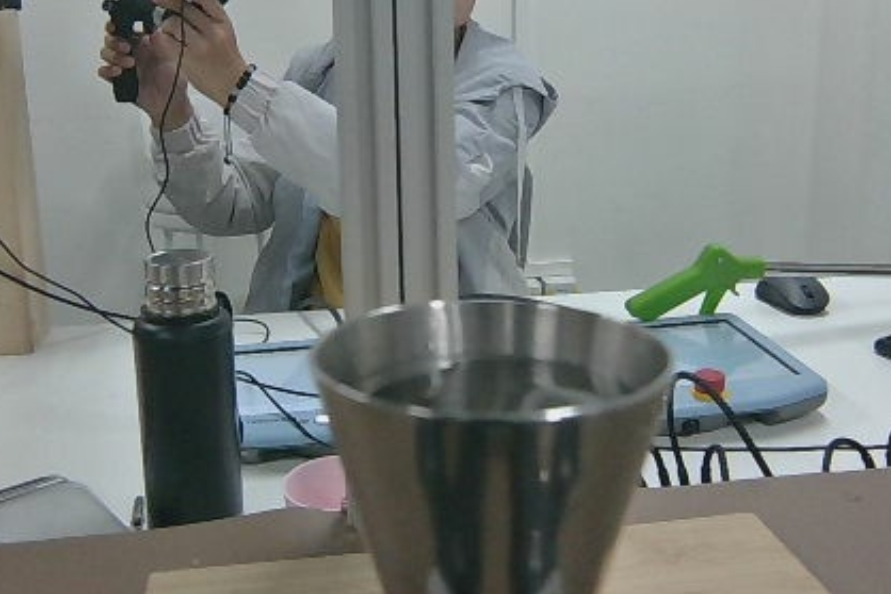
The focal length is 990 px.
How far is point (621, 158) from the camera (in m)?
2.629
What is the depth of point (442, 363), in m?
0.227
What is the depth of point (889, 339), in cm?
108.9
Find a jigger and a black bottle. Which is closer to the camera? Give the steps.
Jigger: at (493, 420), depth ≈ 15.0 cm
Black bottle: at (182, 335), depth ≈ 68.6 cm
Depths: 15.0 < 68.6
Closer: jigger
